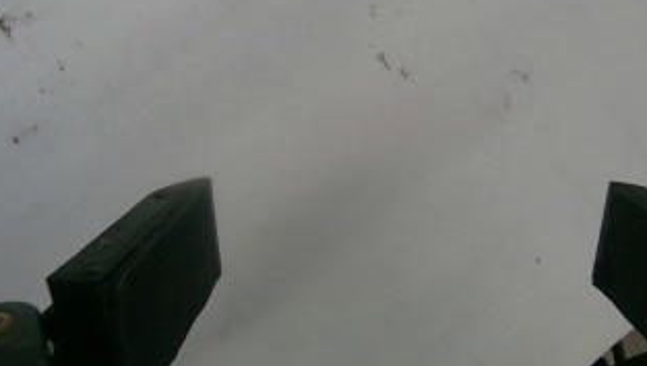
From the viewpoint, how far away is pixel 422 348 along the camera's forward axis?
188mm

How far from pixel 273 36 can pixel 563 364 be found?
0.615 feet

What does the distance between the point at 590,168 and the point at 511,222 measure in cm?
4.3

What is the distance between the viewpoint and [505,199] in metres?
0.187

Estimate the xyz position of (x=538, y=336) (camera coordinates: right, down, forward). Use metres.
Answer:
(0.094, 0.067, 0.190)

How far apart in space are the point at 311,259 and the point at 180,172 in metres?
0.062

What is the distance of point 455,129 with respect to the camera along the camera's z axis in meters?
0.184

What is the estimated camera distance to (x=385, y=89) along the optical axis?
18.2cm

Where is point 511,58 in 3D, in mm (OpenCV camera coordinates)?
(80, -53, 184)

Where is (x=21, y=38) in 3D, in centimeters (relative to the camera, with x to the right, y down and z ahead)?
(-11.3, -5.5, 17.6)

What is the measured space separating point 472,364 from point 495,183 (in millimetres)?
79

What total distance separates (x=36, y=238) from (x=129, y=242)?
13.4 cm

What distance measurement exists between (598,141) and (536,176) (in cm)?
3.3

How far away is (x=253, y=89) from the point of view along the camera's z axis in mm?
180

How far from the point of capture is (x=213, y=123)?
0.590 ft

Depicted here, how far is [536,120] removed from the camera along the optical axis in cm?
18.6

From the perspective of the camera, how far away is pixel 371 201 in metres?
0.184

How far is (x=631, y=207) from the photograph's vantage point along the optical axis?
0.259 feet
